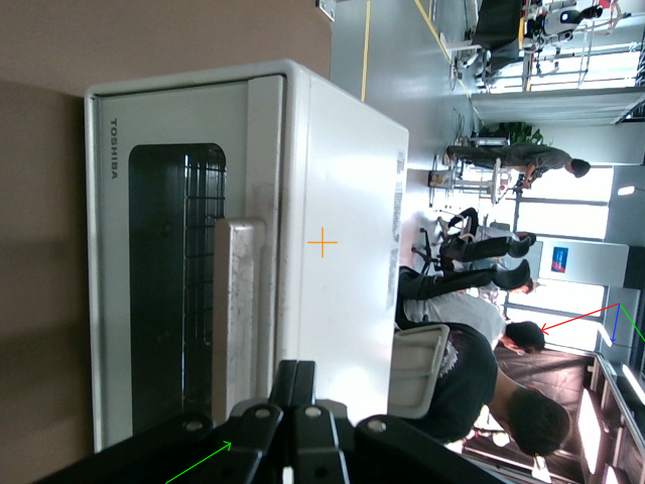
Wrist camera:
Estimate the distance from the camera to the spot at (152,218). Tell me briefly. Close to 31.2 cm.
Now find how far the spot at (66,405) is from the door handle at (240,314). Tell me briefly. Around 22.5 cm, point to point.
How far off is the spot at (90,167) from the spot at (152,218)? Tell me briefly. It's about 5.7 cm.
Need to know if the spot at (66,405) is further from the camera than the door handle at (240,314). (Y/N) Y.
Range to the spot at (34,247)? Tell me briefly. Maybe 28.2 cm.
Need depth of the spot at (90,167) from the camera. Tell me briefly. The camera is 28.3 cm from the spot at (90,167).
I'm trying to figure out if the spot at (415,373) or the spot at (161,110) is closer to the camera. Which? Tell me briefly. The spot at (161,110) is closest.
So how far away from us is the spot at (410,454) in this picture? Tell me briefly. Approximately 9.0 cm.
